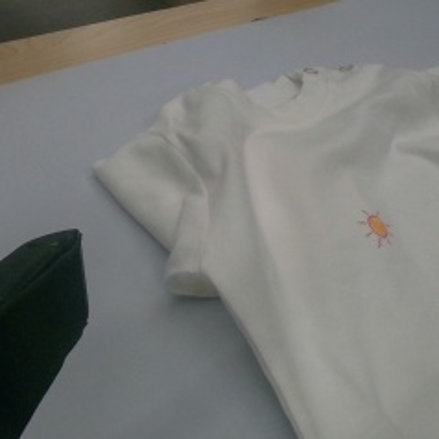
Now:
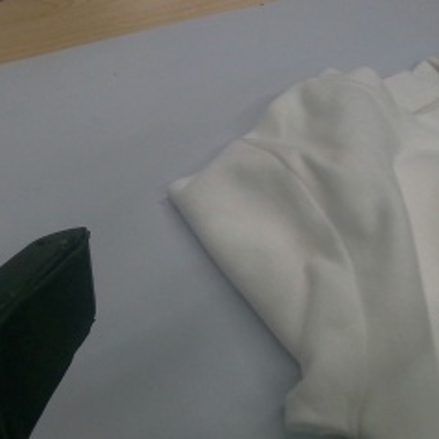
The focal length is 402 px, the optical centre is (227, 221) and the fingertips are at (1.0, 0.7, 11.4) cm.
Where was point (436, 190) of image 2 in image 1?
[274, 152]
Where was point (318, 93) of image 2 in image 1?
[193, 97]
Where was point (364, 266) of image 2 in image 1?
[212, 191]
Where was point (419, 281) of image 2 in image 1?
[248, 194]
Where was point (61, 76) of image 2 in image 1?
[11, 100]
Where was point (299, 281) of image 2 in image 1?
[176, 209]
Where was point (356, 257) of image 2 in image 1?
[210, 188]
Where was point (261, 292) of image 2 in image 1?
[153, 220]
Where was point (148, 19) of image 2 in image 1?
[80, 58]
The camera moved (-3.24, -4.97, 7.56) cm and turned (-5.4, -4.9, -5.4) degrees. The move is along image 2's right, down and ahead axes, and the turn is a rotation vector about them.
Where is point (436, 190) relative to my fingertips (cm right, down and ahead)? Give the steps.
Same point in image 1: (274, 152)
Lens distortion: small
Corrected for the turn = (274, 152) rotated by (5.4, 4.9, 5.4) degrees = (319, 118)
Shift in x = 319 − 436 = -117 px
Pixels from centre = 319 − 227 = 92 px
Depth = (focal length × move right − pixels from centre × move ahead) ÷ shift = (402 × (-3.24) − 92 × 7.56) ÷ (-117) = (-1302.48 − 695.52) ÷ (-117) = -1998 ÷ (-117) = 17.1 cm
Right of the camera = (x − centre x) × depth ÷ focal length = (436 − 227) × 17.1 ÷ 402 = 8.9 cm
Down from the camera = (y − centre y) × depth ÷ focal length = (190 − 221) × 17.1 ÷ 402 = -1.3 cm
From the fingertips = (right, down, depth) − fingertips = (8.9, -1.3, 17.1) − (1.0, 0.7, 11.4) = (7.9, -2.0, 5.7) cm
Between the fingers? no
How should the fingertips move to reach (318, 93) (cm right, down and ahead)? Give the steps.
Same point in image 1: (193, 97)
Lens distortion: small
Corrected for the turn = (193, 97) rotated by (5.4, 4.9, 5.4) degrees = (241, 53)
Shift in x = 241 − 318 = -77 px
Pixels from centre = 241 − 227 = 14 px
Depth = (focal length × move right − pixels from centre × move ahead) ÷ shift = (402 × (-3.24) − 14 × 7.56) ÷ (-77) = (-1302.48 − 105.84) ÷ (-77) = -1408.32 ÷ (-77) = 18.3 cm
Right of the camera = (x − centre x) × depth ÷ focal length = (318 − 227) × 18.3 ÷ 402 = 4.1 cm
Down from the camera = (y − centre y) × depth ÷ focal length = (93 − 221) × 18.3 ÷ 402 = -5.8 cm
From the fingertips = (right, down, depth) − fingertips = (4.1, -5.8, 18.3) − (1.0, 0.7, 11.4) = (3.1, -6.5, 6.9) cm
Between the fingers? no
